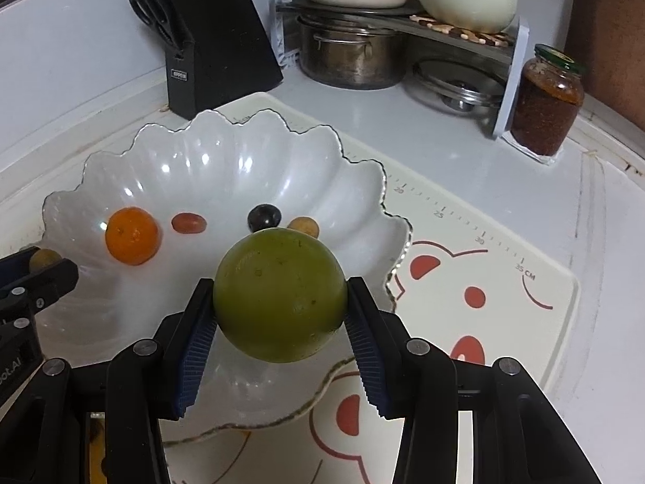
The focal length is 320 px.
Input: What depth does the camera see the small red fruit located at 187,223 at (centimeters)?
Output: around 27.1 cm
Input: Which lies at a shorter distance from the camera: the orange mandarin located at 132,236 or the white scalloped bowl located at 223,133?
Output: the orange mandarin
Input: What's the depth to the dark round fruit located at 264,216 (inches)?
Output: around 10.3 in
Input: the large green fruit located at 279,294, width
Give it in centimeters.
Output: around 4.5 cm
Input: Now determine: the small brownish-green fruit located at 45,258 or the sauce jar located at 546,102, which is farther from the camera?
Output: the sauce jar
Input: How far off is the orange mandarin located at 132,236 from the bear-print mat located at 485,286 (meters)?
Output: around 0.293 m
